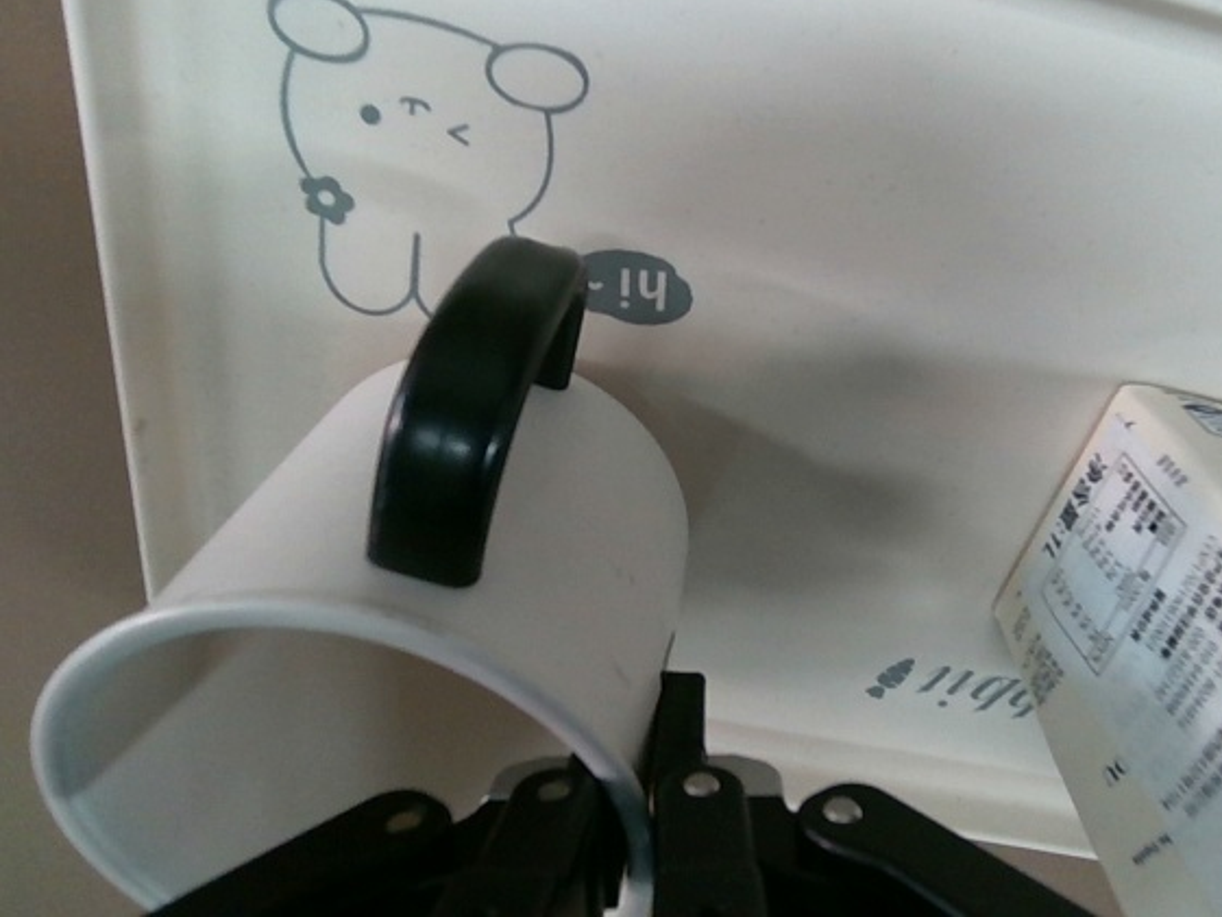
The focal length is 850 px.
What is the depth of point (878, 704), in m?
0.237
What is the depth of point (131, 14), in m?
0.154
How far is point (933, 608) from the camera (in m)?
0.220
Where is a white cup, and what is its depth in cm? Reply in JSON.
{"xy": [292, 682], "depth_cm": 16.9}
